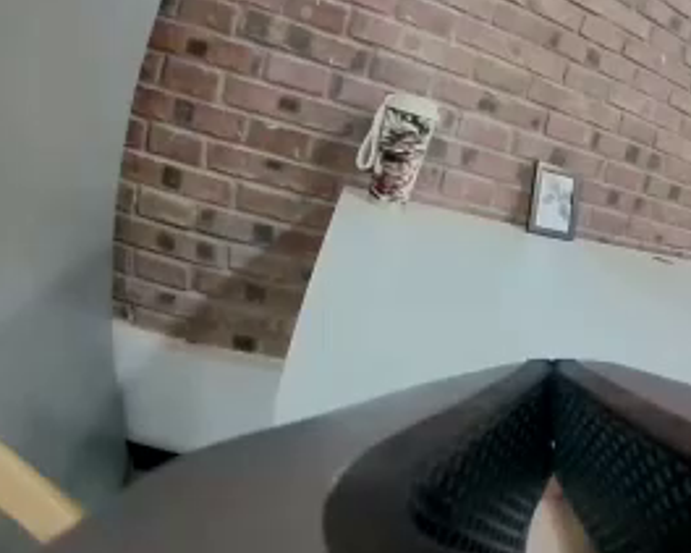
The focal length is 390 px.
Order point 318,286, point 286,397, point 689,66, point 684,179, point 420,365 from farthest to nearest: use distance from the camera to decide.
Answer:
point 684,179, point 689,66, point 318,286, point 420,365, point 286,397

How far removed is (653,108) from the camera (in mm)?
633

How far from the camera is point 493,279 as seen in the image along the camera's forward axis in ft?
1.48

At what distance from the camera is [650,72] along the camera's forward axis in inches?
23.58

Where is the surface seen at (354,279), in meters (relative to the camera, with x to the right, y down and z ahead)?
(0.008, 0.002, 0.390)

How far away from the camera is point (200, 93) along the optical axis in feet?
2.27

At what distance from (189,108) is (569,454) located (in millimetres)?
766

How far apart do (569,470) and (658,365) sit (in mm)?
297

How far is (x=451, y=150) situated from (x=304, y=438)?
27.41 inches

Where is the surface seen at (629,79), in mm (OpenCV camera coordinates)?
(569, -411, 612)

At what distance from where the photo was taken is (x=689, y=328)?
0.38 m

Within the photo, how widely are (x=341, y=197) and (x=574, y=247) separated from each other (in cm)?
44.3

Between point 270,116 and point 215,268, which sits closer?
point 270,116

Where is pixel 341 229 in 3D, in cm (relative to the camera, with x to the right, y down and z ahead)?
(-0.6, -5.7, 51.2)

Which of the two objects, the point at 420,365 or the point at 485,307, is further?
the point at 485,307

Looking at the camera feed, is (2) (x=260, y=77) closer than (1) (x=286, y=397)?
No

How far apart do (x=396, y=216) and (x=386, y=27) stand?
0.33 metres

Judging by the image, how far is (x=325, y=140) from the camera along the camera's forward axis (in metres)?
0.71

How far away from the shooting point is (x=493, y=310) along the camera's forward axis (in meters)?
0.37

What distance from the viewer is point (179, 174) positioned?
74.9cm

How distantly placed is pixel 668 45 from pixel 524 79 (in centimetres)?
38.8

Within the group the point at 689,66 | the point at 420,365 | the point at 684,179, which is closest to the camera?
the point at 420,365

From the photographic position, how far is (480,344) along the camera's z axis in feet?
1.03
